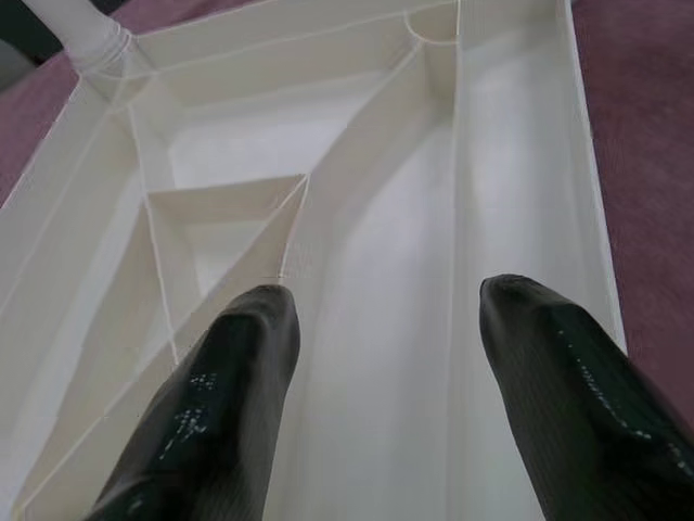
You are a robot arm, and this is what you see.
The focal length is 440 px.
- Does the point at [154, 80] lie beyond 500 millimeters of the camera? True or false?
- false
- Does the point at [106, 121] lie beyond 200 millimeters of the camera? True or false?
- true
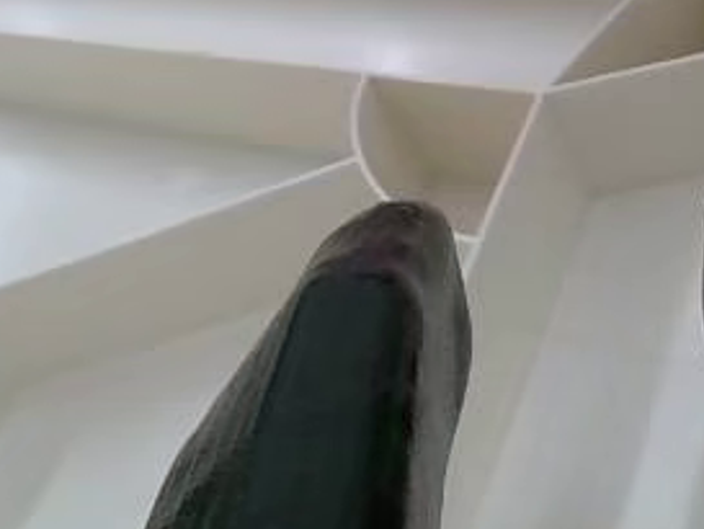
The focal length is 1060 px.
- Does the point at [205, 233] lie beyond 400 millimeters of the camera? True or false?
- false
- Does the point at [658, 166] lie beyond 130 millimeters of the camera? True or false?
- true
